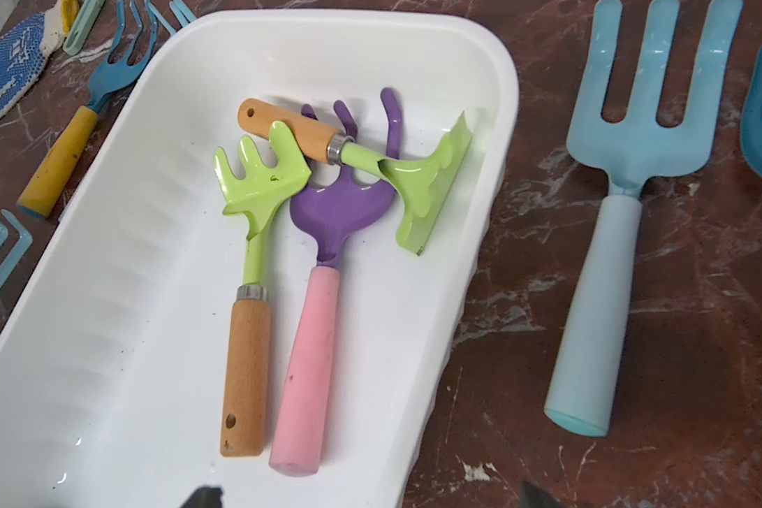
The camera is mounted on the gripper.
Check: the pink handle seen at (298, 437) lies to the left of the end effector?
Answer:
yes
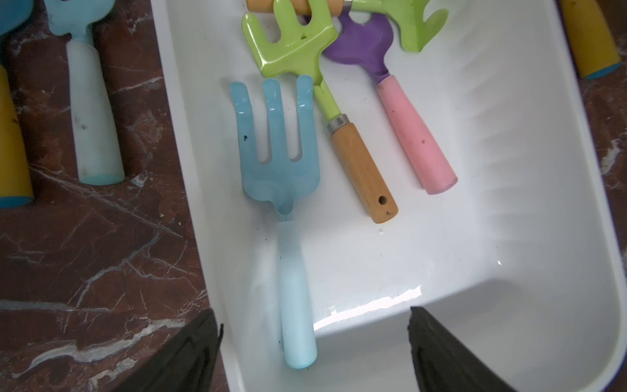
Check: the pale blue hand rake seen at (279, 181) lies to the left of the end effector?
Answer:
yes
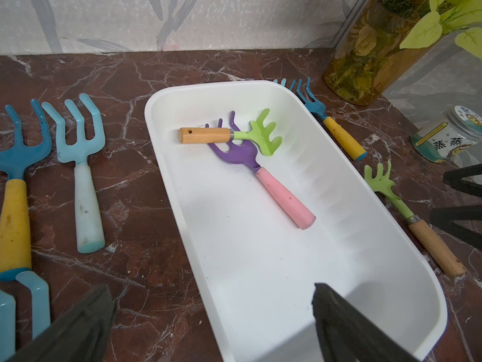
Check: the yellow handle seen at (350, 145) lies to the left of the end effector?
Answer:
no
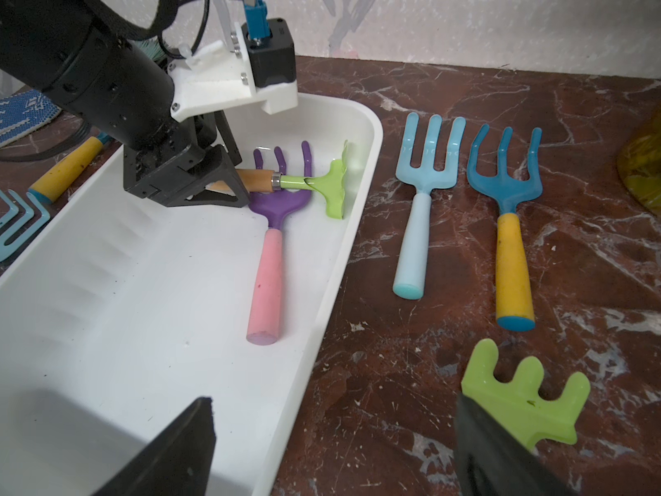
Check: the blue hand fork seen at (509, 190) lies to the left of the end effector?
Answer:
no
